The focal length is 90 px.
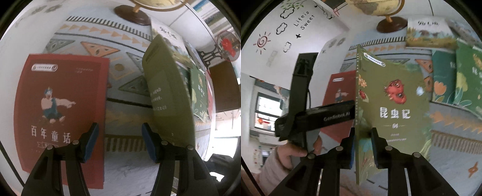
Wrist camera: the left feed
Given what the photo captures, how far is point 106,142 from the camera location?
0.141 meters

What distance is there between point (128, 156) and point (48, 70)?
20.5cm

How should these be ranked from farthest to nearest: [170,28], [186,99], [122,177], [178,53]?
[170,28] > [178,53] > [122,177] > [186,99]

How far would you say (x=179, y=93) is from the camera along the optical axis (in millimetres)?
90

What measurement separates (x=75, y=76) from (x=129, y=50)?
0.130 metres

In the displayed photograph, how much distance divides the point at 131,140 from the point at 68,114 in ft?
0.379

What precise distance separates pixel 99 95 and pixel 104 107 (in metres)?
0.019

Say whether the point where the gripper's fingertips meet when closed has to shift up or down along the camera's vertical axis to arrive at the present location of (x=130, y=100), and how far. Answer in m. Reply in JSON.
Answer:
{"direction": "up", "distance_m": 0.034}

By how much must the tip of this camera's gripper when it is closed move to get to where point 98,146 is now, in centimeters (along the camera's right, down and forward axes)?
(-3.1, 3.3, -1.0)

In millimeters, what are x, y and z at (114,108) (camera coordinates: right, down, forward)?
(-8, 14, 155)

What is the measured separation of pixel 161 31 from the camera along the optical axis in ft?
0.814

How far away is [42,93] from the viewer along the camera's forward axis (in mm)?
105

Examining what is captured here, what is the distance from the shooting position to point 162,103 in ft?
0.420

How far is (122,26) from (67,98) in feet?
0.762

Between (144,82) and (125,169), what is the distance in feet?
0.591

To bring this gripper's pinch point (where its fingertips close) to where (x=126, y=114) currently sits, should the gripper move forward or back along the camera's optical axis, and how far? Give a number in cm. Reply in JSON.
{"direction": "forward", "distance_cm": 3.0}

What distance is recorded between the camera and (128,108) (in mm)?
163

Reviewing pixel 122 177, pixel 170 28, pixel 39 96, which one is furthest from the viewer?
pixel 170 28

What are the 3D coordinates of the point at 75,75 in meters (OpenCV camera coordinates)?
(-0.068, -0.038, 0.127)

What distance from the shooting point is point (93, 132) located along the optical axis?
0.093 m

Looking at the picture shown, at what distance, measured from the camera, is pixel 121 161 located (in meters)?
0.143

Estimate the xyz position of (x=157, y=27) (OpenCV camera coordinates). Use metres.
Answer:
(0.143, -0.275, 0.246)

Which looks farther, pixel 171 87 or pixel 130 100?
pixel 130 100

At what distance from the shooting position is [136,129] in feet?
0.529

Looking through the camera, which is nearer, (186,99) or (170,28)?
(186,99)

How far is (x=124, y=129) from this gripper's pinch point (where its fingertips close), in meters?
0.030

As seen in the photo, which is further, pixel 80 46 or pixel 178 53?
pixel 178 53
